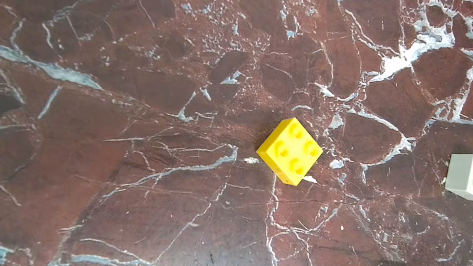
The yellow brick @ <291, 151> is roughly 1.4 in across.
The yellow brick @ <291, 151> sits 7.4 in from the camera.
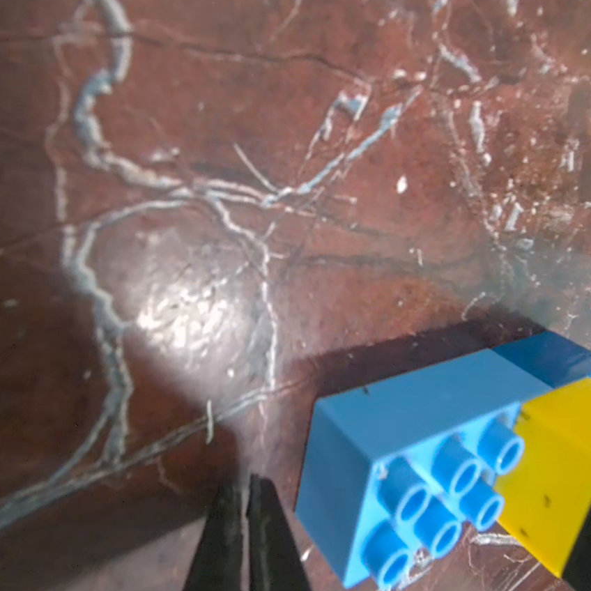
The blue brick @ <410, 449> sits 3.7 in from the camera.
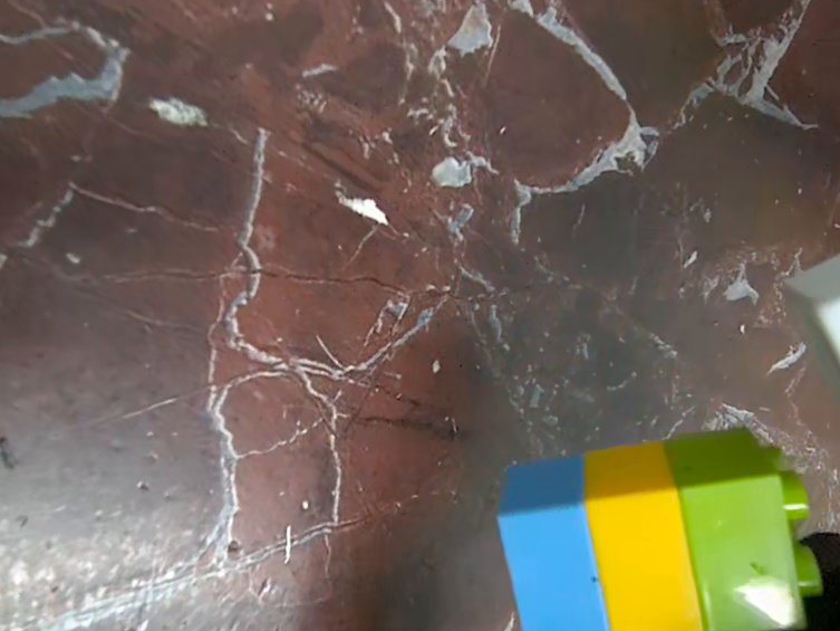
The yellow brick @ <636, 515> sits 6.8 in from the camera.
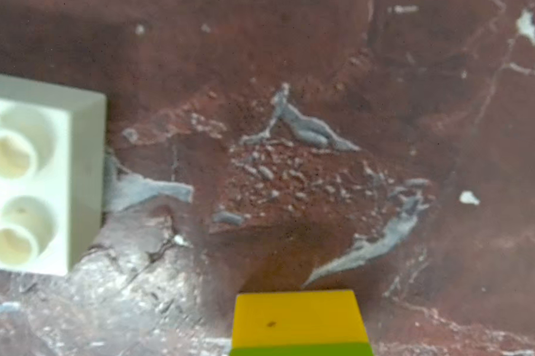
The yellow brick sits 3.8 in from the camera.
